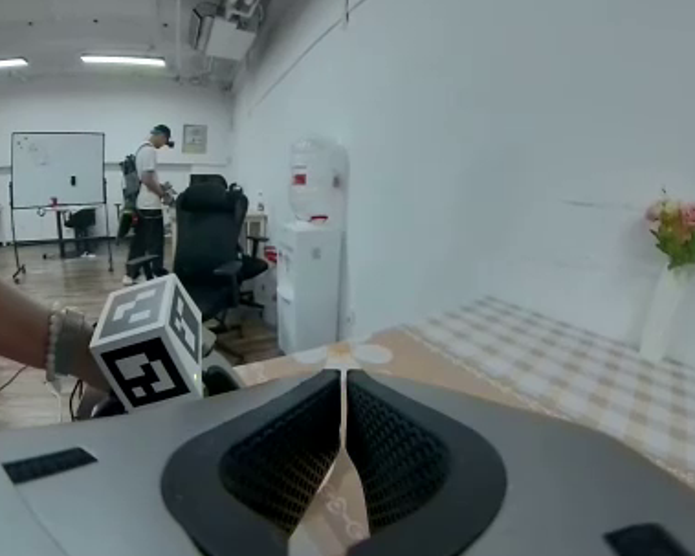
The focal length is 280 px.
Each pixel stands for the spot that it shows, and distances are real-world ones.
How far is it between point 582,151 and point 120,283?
3832mm

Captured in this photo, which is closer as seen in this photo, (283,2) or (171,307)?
(171,307)

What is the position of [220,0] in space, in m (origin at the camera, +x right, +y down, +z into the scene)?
(-1.414, -2.923, 1.933)

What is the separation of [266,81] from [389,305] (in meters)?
2.764

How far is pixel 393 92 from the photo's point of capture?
3.384 feet

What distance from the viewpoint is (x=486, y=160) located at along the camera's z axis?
750 mm

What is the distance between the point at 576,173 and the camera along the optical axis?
535mm

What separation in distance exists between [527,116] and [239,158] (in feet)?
13.635

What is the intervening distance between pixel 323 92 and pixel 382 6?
2.229 ft

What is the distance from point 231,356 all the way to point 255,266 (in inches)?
28.08

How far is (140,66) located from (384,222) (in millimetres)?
5114

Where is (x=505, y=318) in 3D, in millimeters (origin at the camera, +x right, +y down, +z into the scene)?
(402, 113, 658)

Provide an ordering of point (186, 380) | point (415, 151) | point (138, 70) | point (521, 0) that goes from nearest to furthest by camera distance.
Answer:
point (186, 380) → point (521, 0) → point (415, 151) → point (138, 70)

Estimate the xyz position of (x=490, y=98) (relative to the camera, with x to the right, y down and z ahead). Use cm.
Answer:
(44.8, -54.3, 68.1)

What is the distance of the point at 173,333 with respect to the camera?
18.2cm

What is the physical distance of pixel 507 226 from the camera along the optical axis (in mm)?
738

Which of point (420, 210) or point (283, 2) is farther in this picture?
point (283, 2)

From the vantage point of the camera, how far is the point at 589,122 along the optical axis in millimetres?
470

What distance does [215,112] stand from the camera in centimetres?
399.2

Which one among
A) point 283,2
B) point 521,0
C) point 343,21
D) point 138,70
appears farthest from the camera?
point 138,70

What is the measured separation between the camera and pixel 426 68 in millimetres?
854

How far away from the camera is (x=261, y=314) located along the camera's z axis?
89.36 inches

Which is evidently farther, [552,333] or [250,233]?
[250,233]
